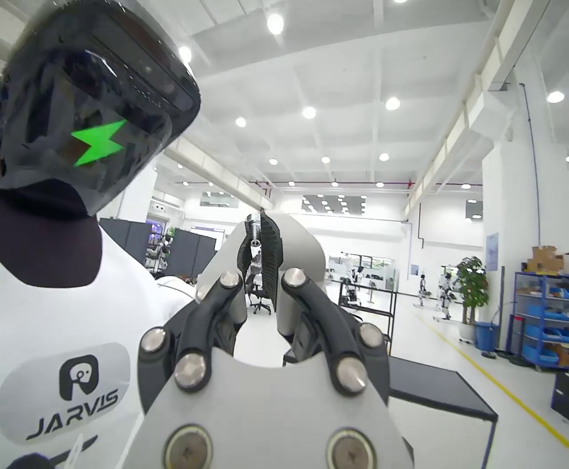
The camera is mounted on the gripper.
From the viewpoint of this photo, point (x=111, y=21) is fifteen centimetres away.
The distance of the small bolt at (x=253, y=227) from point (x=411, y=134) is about five hundred ninety-nine centimetres.
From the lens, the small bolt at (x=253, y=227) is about twelve centimetres away.
